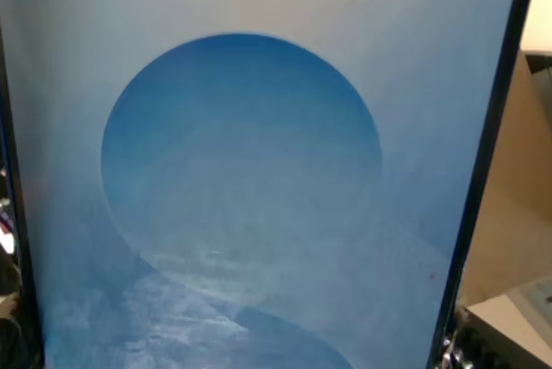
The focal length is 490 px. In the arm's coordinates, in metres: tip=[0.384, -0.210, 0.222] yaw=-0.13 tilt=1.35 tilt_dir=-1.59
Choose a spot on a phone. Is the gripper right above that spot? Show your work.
Phone: at (254, 32)
Where the gripper would land: (235, 327)
Gap right in the image ≈ 0.027 m
Gap up in the image ≈ 0.014 m
Image right, in the arm's axes = (cos(yaw), sin(yaw)) = (cos(-0.13), sin(-0.13)) = (0.992, -0.130)
Image up, in the arm's axes = (-sin(yaw), cos(yaw)) = (0.130, 0.992)
Move = gap right · image right + gap up · image up = 0.027 · (0.992, -0.130) + 0.014 · (0.130, 0.992) = (0.029, 0.010) m
New position = tip + move = (0.384, -0.210) + (0.029, 0.010) = (0.413, -0.200) m
Distance to move = √(0.029² + 0.010²) = 0.031 m
Lined up (within 0.02 m)? 0.031 ≥ 0.02, so no
